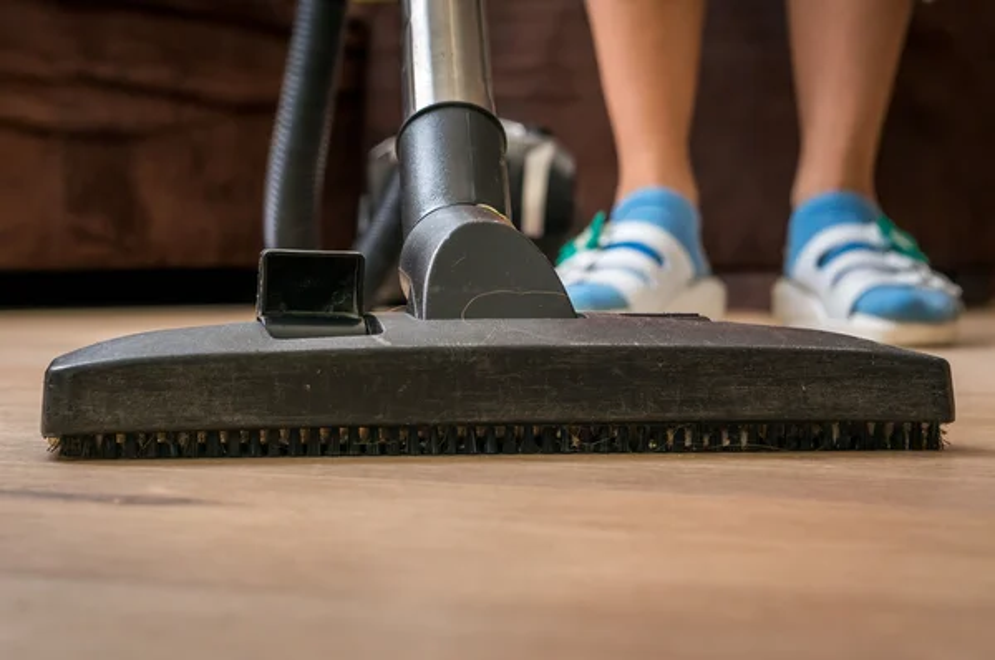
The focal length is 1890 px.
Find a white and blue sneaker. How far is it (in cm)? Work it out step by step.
Position in the image: (863, 277)
Opposite edges: (788, 236), (957, 329)
Size in pixels = sqrt((957 - 788)**2 + (329 - 236)**2) = 193 px
True size ~ 11.9 cm
Distance = focal length * true size / size in pixels = 1890 * 11.9 / 193 = 116.5 cm
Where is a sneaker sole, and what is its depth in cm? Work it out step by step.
Position in the image: (856, 324)
Opposite edges: (771, 302), (956, 340)
Size in pixels = sqrt((956 - 771)**2 + (340 - 302)**2) = 189 px
True size ~ 11.8 cm
Distance = focal length * true size / size in pixels = 1890 * 11.8 / 189 = 118.0 cm
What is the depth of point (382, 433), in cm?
75.9
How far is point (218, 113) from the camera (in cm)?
161.8
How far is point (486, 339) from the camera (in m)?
0.756
